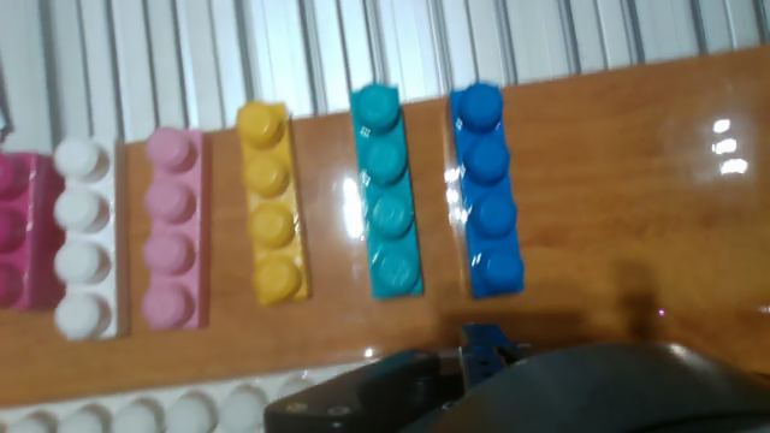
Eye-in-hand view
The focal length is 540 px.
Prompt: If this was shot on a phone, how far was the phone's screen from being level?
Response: 6°.

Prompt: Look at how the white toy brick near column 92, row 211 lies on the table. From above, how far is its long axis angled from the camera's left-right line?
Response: 88°.

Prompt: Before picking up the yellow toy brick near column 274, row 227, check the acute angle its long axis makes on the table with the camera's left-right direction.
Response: 82°.

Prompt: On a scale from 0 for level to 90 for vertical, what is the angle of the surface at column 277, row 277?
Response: 4°.

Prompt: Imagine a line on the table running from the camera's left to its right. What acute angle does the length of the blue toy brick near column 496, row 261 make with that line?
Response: 84°.

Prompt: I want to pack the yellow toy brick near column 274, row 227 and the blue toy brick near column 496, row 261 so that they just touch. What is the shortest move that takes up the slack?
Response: 4.0 inches.

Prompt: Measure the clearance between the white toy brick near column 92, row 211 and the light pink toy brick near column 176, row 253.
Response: 0.8 inches.

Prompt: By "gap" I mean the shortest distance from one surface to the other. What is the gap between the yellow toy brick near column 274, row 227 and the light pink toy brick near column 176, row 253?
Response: 0.9 inches.

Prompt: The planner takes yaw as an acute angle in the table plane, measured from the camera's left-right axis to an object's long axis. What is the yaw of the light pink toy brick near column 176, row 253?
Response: 90°.

